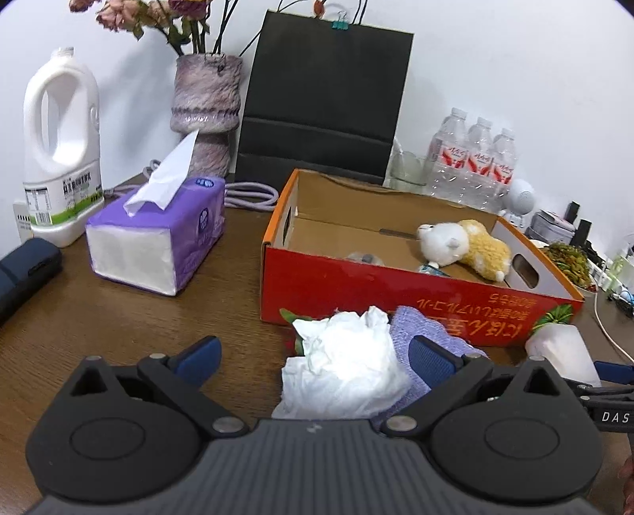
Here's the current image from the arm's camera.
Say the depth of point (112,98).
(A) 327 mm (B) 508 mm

B

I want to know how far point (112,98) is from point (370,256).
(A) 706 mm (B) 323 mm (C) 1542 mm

A

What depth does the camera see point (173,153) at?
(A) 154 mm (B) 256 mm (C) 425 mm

B

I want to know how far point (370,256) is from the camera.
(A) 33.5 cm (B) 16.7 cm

A

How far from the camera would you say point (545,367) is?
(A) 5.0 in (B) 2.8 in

B

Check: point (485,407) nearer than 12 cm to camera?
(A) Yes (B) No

A

